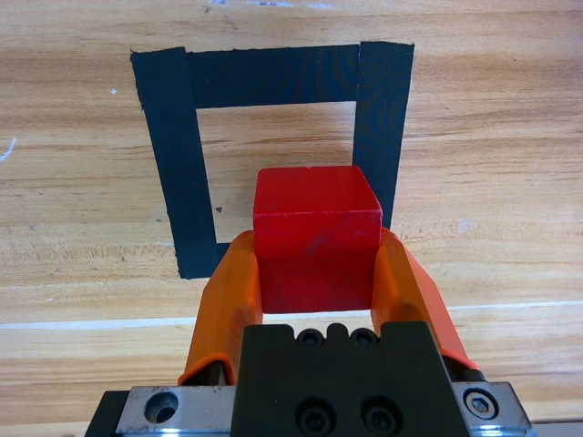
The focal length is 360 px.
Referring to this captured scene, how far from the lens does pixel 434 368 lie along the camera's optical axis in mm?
69

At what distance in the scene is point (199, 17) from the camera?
0.404 ft

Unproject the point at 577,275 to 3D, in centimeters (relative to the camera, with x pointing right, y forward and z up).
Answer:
(15.1, 18.7, -2.9)

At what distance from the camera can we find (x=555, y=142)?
0.491ft

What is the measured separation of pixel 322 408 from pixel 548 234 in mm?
165

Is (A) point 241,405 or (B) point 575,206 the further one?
(B) point 575,206

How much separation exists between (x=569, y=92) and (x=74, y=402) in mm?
313

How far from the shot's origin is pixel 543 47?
0.131 metres

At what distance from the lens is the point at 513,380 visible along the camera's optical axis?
0.754 ft

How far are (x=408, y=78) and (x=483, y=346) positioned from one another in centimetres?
16.7

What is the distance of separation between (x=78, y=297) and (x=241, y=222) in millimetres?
98

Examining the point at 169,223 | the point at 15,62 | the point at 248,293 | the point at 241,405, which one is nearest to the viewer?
the point at 241,405

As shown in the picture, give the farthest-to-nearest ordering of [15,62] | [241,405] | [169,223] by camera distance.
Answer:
1. [169,223]
2. [15,62]
3. [241,405]

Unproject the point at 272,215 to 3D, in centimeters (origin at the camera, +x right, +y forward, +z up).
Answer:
(-0.5, 10.9, 0.2)

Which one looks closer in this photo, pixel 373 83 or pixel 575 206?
pixel 373 83

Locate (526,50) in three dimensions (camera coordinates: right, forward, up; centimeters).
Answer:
(8.7, 13.1, 6.3)

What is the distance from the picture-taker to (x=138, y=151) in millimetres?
147

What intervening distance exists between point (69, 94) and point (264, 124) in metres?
0.075

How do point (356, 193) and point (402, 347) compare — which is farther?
point (356, 193)

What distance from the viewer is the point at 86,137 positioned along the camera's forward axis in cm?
14.3

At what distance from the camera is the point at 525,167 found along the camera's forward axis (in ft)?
0.508

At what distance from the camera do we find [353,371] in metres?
0.069

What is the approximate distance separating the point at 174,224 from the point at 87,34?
0.080 m
